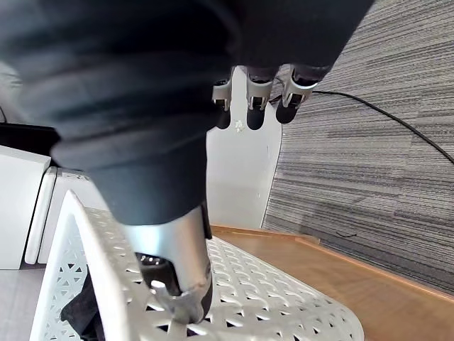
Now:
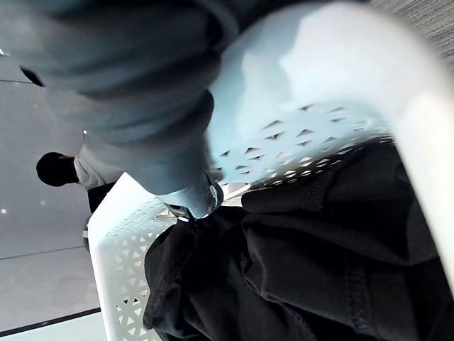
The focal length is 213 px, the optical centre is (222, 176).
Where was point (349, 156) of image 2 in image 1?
out of view
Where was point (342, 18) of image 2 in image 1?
out of view
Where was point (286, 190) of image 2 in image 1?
out of view
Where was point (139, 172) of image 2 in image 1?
moved
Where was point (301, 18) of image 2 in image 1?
out of view
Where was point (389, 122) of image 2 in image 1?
out of view
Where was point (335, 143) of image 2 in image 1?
out of view
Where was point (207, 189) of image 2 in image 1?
moved
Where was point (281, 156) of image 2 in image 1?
out of view
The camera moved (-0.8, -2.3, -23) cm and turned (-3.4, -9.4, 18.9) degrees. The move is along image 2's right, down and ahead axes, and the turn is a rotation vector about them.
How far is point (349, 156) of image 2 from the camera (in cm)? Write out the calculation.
In image 1: out of view, so can't triangulate
Depth by eye ≈ 10.2 cm
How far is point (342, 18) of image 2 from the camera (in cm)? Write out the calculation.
In image 1: out of view, so can't triangulate
Depth by eye ≈ 4.6 cm
